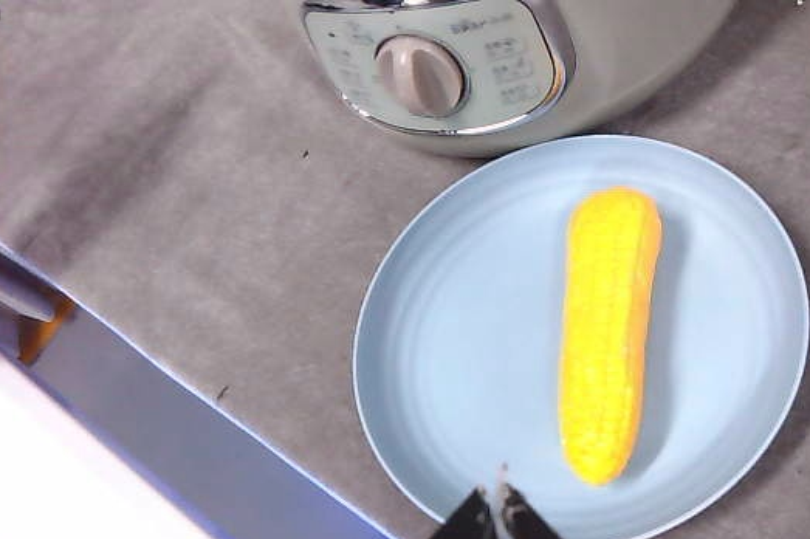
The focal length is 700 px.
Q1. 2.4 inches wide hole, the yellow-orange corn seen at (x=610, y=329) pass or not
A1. Yes.

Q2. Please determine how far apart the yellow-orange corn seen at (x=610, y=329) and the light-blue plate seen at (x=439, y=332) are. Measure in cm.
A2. 9.8 centimetres.

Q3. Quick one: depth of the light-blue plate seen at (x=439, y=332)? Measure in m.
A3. 0.349 metres.

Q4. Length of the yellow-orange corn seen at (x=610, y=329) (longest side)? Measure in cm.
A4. 13.1 centimetres.

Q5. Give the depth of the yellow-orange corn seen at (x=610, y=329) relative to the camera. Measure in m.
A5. 0.288 metres.

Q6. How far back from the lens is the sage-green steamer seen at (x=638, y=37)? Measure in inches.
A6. 12.1 inches.

